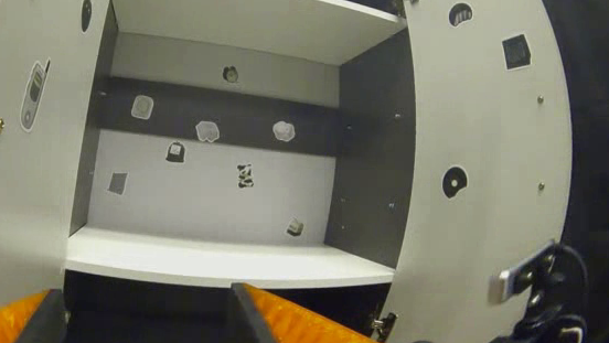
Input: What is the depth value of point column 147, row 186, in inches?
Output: 23.6 in
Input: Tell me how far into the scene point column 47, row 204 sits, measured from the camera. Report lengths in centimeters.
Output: 22.9 cm
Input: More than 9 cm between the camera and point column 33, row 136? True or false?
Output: true
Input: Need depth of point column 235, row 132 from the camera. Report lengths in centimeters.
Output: 65.8 cm
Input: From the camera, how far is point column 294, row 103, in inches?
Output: 27.6 in
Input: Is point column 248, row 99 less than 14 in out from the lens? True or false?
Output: false
